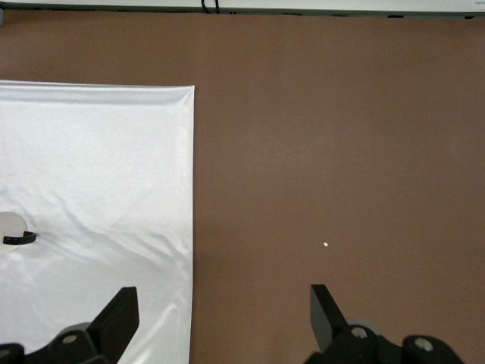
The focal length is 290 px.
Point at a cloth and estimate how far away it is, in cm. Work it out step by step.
Position in the image: (92, 166)
Edge pixels: (26, 222), (192, 222)
Apparent size = 192 - 26 = 166 px
Actual size ≈ 36.9 cm
Distance from the camera = focal length · actual size / apparent size = 290 · 36.9 / 166 = 64.5 cm
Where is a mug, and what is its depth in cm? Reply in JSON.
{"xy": [8, 225], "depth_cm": 64.1}
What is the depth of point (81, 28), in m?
0.652
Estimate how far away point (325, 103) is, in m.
0.669
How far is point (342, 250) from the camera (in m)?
0.672
